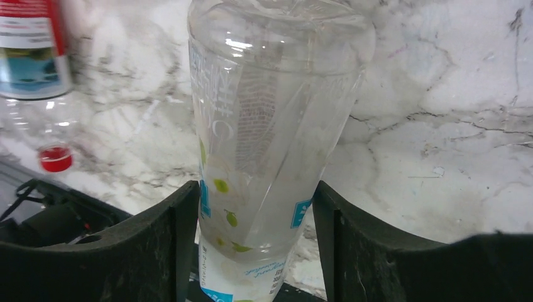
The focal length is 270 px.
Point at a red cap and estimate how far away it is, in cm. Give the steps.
Pixel: (54, 154)
Endpoints: (53, 145), (58, 172)
Size in the image = sqrt((58 - 53)^2 + (172 - 145)^2) = 27 px
True size: about 3.2 cm
Depth = focal length * true size / size in the image = 270 * 3.2 / 27 = 32.0 cm
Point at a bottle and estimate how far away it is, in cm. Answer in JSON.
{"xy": [252, 75], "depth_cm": 9.4}
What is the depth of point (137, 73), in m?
0.246
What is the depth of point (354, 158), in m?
0.188
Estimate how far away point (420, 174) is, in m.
0.173
